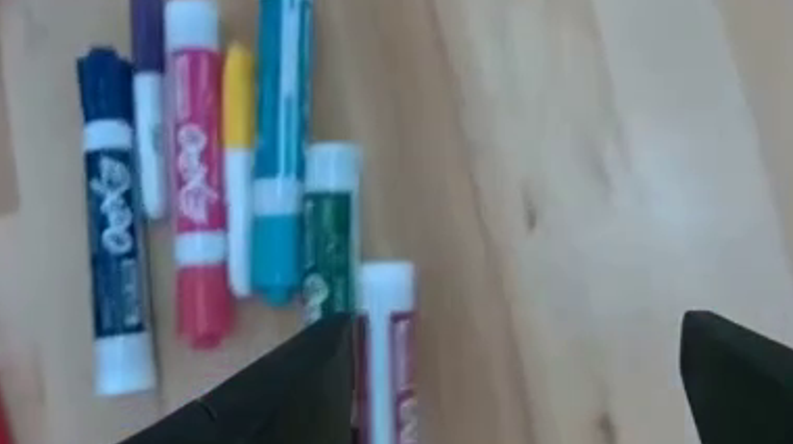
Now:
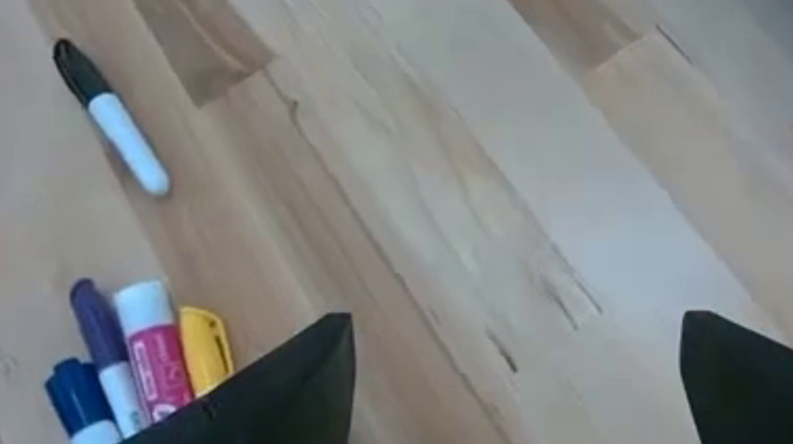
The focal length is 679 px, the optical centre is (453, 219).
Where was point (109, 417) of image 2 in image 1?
[129, 122]
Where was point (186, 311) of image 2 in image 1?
[234, 49]
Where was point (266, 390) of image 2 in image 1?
on the gripper
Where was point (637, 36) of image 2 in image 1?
out of view
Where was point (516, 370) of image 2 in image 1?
[534, 226]
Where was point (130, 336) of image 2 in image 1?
[173, 49]
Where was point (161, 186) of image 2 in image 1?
out of view
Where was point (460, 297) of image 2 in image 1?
[508, 138]
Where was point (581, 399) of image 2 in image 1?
[586, 279]
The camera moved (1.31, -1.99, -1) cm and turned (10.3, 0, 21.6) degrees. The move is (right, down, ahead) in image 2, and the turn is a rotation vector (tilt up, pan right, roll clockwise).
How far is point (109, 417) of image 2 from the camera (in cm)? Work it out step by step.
In image 1: (129, 122)
Lens distortion: small
Without the rotation = (129, 122) rotated by (-10.3, 0, -21.6) degrees = (137, 369)
Parallax in y = 369 - 417 = -48 px
Pixels from centre = 369 - 219 = 150 px
Depth = (focal length * move down - pixels from centre * move ahead) / parallax = (679 * (-1.99) - 150 * (-1)) / (-48) = (-1351.21 - (-150)) / (-48) = -1201.21 / (-48) = 25.0 cm
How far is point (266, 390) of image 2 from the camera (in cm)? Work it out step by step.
In image 1: it moves with the camera, so can't triangulate
Depth by eye ~ 7.7 cm
